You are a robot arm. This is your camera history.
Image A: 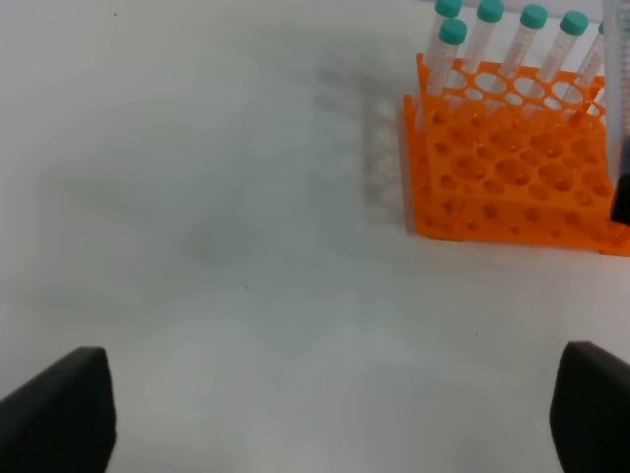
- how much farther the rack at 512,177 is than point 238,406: 11cm.
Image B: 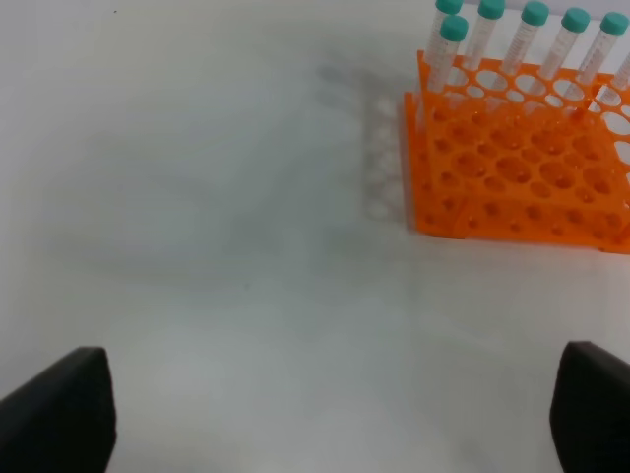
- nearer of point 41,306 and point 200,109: Point 41,306.
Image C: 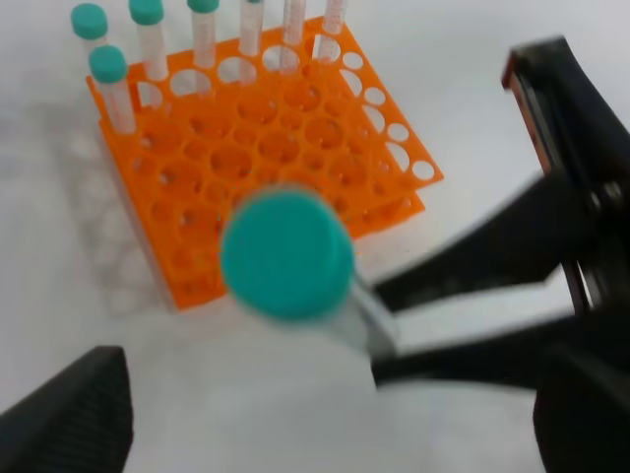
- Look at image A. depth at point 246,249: 46cm.
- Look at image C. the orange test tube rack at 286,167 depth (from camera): 42cm.
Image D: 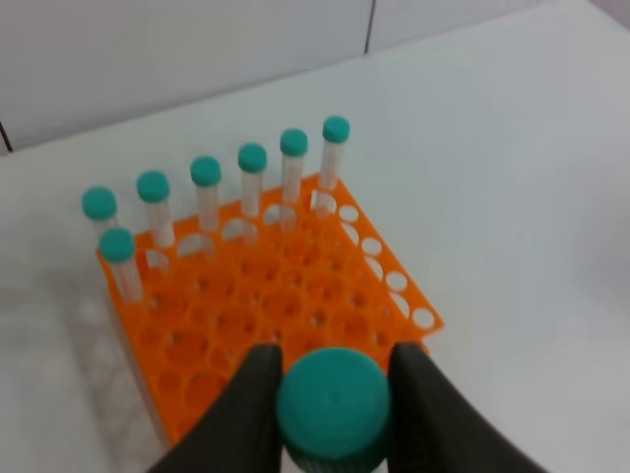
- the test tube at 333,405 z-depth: 10cm.
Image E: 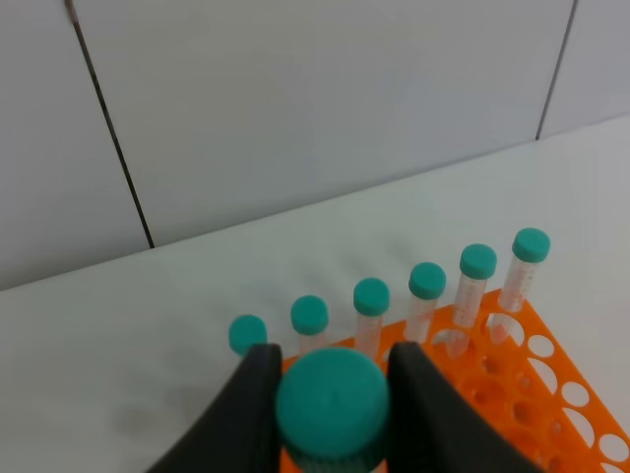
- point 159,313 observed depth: 45cm.
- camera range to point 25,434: 39cm.
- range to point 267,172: 49cm.
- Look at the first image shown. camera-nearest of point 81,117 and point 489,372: Point 489,372.
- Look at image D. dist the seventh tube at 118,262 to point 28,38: 23cm.
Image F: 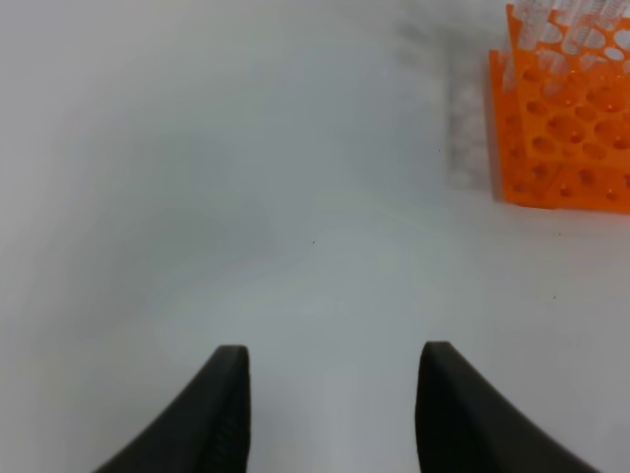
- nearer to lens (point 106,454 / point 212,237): Point 106,454.
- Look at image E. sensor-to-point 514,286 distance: 38cm.
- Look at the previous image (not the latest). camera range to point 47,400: 40cm.
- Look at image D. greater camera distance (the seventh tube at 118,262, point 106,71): Point 106,71.
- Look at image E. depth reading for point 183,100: 42cm.
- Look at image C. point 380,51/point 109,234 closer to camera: Point 109,234.
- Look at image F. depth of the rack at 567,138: 43cm.
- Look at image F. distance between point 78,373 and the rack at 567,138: 37cm.
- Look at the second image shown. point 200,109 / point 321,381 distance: 27cm.
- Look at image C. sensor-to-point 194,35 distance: 40cm.
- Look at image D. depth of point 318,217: 49cm.
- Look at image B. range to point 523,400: 42cm.
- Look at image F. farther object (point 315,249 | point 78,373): Point 315,249.
